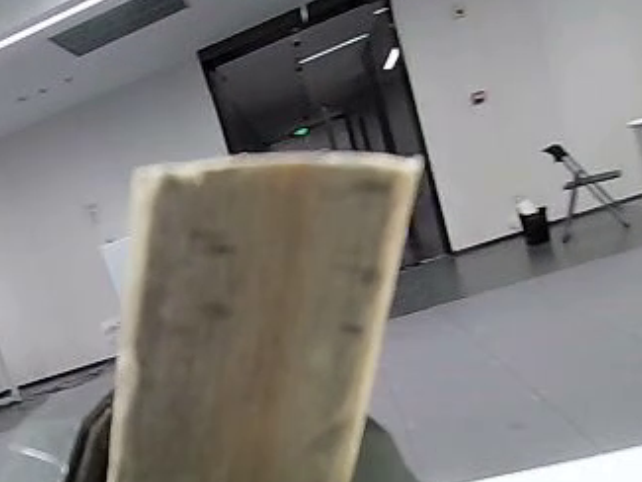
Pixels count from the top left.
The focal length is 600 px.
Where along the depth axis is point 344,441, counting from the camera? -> Around 6.2 cm.
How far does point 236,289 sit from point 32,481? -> About 3.1 cm.
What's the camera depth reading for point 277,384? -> About 6.0 cm from the camera.
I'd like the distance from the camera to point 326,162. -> 6.1 cm or so.
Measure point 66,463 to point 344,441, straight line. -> ~3.2 cm
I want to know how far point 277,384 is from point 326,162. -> The distance is about 2.2 cm.
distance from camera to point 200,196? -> Looks like 5.9 cm.
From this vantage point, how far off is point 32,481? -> I'd estimate 5.8 cm.
